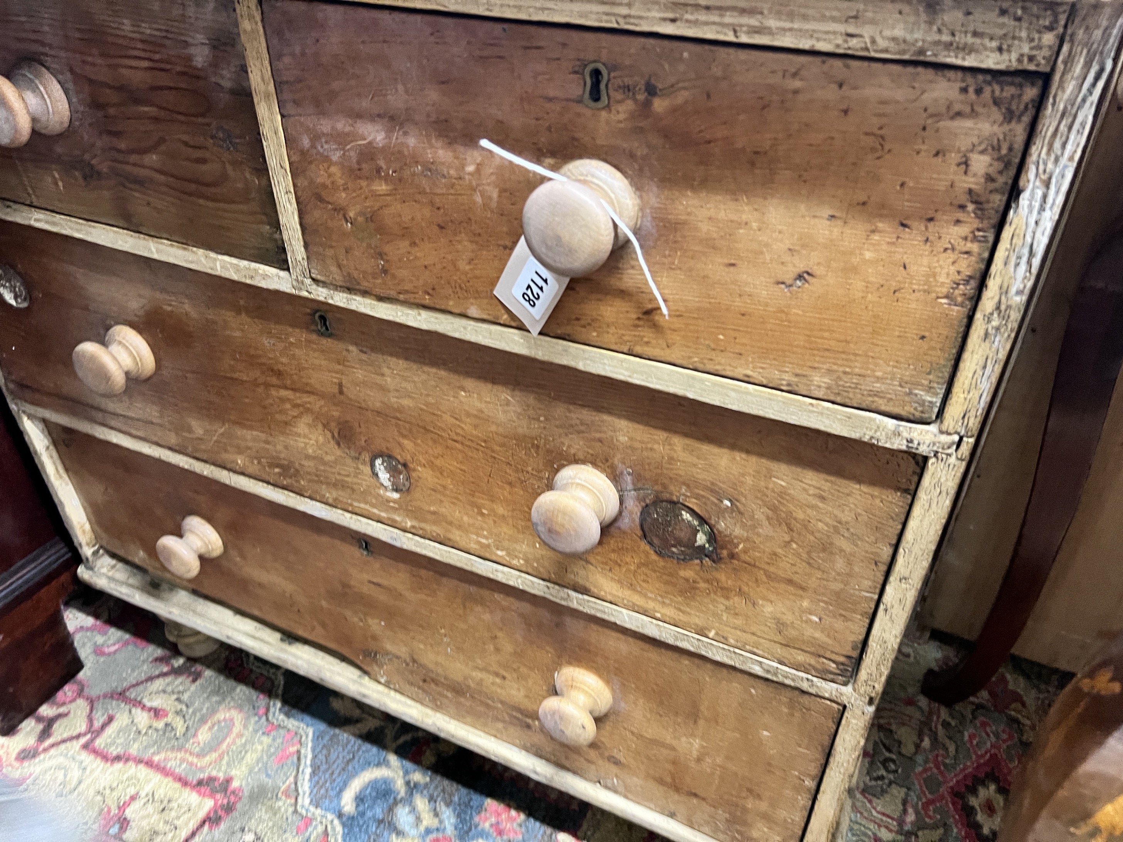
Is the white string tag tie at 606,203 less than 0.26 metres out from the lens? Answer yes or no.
no
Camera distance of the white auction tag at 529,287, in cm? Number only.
52.7
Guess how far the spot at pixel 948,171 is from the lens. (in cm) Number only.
43.2
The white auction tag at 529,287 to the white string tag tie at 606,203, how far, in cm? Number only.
8.0
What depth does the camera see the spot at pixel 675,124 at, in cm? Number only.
46.4
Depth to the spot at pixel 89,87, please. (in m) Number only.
0.600
